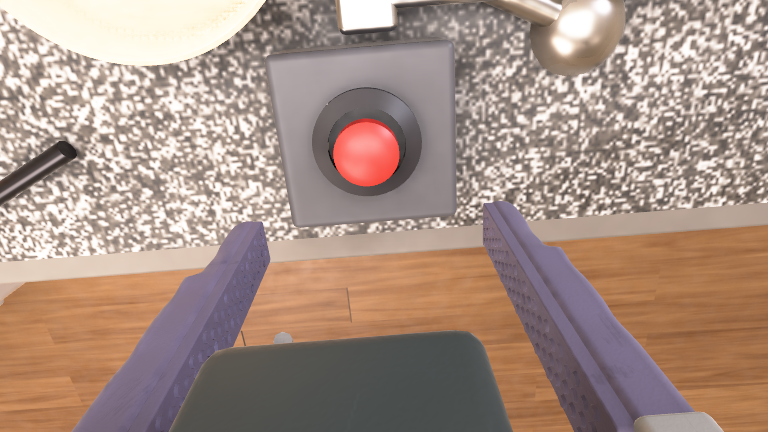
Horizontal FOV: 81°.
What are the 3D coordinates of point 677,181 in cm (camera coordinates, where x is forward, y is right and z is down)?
(28.0, 18.3, -2.2)

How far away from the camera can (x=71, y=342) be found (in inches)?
56.13

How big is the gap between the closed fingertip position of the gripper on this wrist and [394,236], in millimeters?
124

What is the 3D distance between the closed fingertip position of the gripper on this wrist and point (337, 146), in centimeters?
5.2

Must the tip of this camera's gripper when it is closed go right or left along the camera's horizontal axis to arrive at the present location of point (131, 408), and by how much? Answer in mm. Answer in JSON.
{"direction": "left", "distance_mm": 44}

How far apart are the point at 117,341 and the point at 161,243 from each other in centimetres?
139.0

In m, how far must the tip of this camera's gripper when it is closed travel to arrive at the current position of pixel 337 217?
0.075

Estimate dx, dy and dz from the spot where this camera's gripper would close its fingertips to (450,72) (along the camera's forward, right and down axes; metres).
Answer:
(0.043, 0.035, -0.074)

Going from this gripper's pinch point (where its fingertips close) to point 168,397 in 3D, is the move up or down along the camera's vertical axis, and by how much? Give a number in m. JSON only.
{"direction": "down", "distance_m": 0.030}

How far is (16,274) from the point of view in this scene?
29.8 cm

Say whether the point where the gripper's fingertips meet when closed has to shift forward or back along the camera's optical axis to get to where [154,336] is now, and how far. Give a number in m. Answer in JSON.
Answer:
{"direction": "back", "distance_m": 0.063}

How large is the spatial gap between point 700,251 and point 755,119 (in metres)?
1.299

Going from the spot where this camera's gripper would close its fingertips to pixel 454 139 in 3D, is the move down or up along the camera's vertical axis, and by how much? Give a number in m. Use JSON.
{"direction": "up", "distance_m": 0.044}

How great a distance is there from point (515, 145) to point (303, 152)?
128 mm

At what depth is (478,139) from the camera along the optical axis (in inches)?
10.52

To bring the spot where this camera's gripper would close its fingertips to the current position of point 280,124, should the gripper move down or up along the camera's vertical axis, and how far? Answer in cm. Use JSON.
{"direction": "up", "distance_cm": 5.1}

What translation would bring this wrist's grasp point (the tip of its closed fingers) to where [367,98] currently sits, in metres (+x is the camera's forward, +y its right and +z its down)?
(0.041, -0.004, -0.061)

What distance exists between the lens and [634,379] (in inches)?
3.20

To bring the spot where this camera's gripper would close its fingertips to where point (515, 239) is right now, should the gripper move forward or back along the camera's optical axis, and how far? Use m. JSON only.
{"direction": "back", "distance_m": 0.033}

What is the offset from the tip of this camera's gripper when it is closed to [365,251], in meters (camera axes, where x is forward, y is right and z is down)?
(0.128, -0.009, 0.018)
